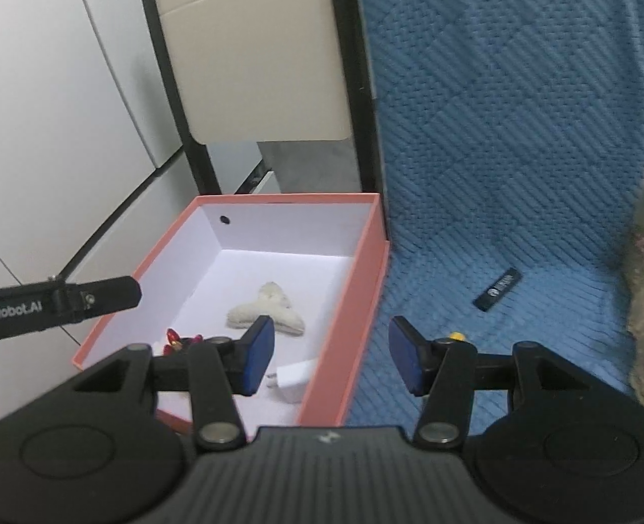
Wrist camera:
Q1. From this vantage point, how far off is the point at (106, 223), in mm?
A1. 610 millimeters

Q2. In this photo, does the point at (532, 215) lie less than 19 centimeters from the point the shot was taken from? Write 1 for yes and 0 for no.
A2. 0

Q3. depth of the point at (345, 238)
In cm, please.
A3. 49.8 centimeters

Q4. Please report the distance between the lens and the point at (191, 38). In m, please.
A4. 0.420 meters

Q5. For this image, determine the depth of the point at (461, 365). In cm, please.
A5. 8.1 centimeters

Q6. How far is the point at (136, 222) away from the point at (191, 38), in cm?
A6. 39.1 centimeters

